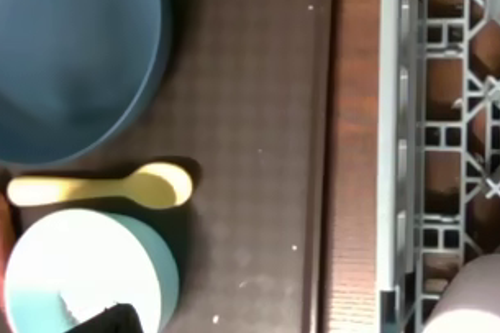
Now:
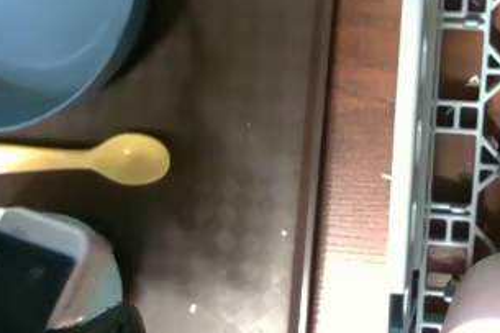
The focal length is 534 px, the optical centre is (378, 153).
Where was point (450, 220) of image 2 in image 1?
[441, 229]
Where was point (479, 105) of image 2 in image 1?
[462, 125]
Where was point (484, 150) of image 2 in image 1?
[469, 164]
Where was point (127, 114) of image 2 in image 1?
[154, 145]
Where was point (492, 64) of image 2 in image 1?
[472, 88]
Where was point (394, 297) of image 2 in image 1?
[384, 294]
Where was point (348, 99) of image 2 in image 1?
[348, 125]
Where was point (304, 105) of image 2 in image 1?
[308, 132]
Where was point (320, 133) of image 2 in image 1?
[323, 156]
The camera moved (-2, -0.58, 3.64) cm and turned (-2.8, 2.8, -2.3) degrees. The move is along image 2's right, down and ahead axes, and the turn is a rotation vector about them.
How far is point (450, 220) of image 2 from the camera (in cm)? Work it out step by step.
In image 1: (441, 229)
Lens distortion: small
With the camera's turn undone = (441, 229) rotated by (2.8, -2.8, 2.3) degrees = (412, 204)
Shift in x = 412 - 450 = -38 px
Pixels from centre = 412 - 378 = 34 px
Depth = (focal length * move right - pixels from centre * move ahead) / shift = (534 * (-2) - 34 * 3.64) / (-38) = (-1068 - 123.76) / (-38) = -1191.76 / (-38) = 31.4 cm
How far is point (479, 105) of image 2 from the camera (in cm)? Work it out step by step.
In image 1: (462, 125)
Lens distortion: small
With the camera's turn undone = (462, 125) rotated by (2.8, -2.8, 2.3) degrees = (437, 102)
Shift in x = 437 - 479 = -42 px
Pixels from centre = 437 - 378 = 59 px
Depth = (focal length * move right - pixels from centre * move ahead) / shift = (534 * (-2) - 59 * 3.64) / (-42) = (-1068 - 214.76) / (-42) = -1282.76 / (-42) = 30.5 cm
